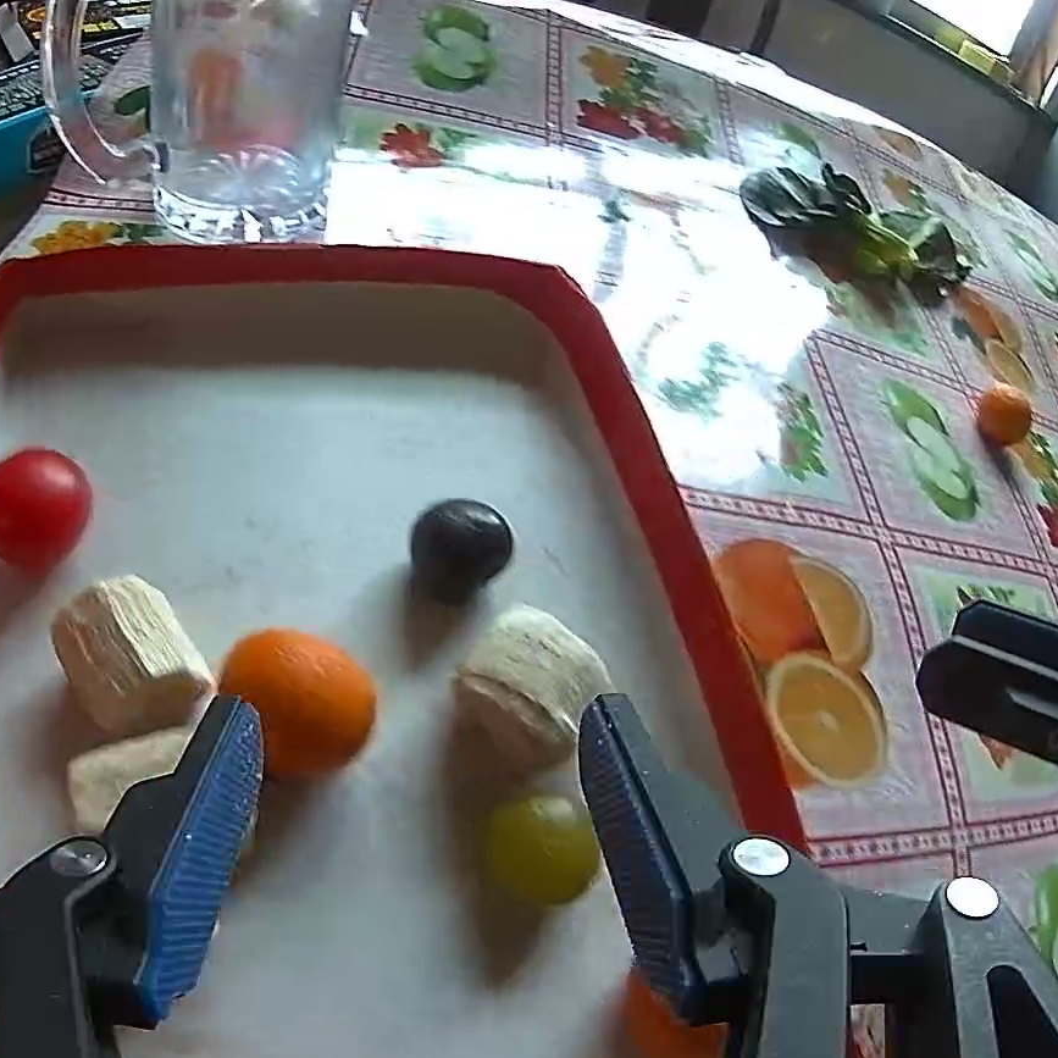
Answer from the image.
Question: If you ran a tape measure from the lens to each object, which of the dark plum or the small orange fruit at pixel (658, 1032) would give the larger reading?
Answer: the dark plum

Question: Which way, left or right, would the small orange fruit at pixel (658, 1032) travel in the picture if someone kicked it straight at the dark plum?
Answer: left

Question: For a vector drawn from the dark plum to the small orange fruit at pixel (658, 1032) in image coordinates, does its horizontal component point left or right?
Answer: right

